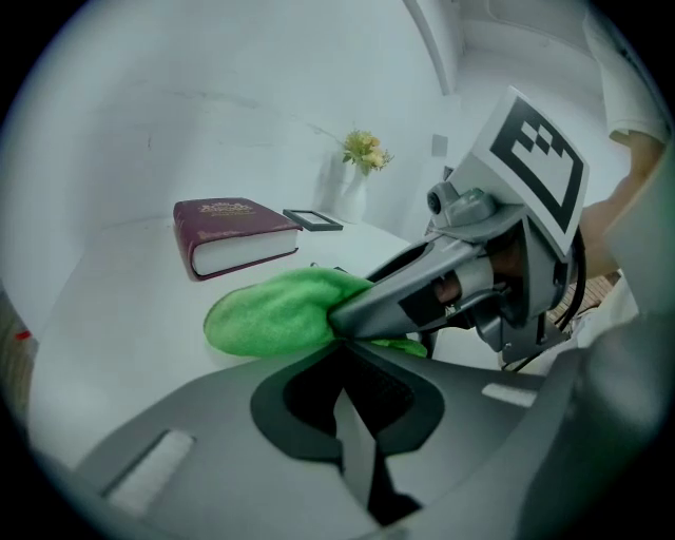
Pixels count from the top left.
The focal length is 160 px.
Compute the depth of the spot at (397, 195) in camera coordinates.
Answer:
~42.5 in
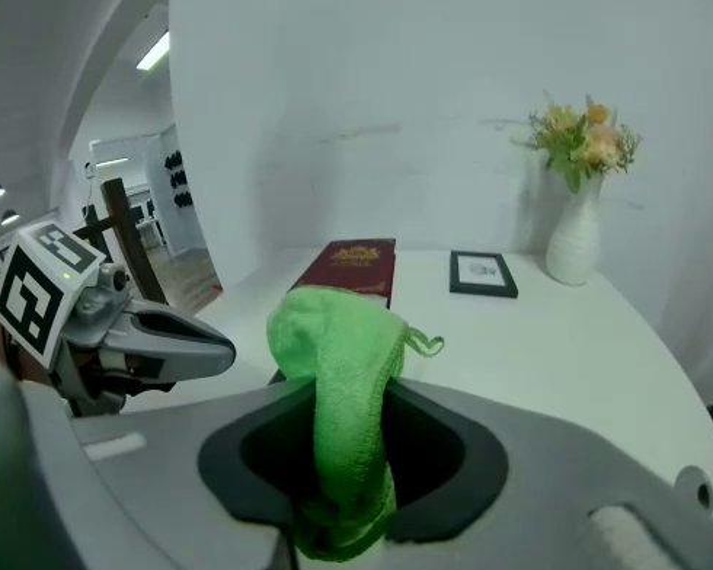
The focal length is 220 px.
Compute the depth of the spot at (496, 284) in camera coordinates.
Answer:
~13.3 in
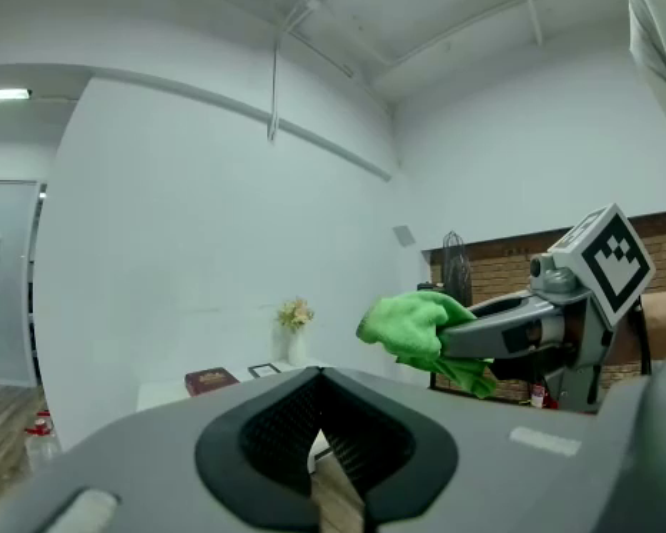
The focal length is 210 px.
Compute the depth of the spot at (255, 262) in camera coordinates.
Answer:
~39.5 in
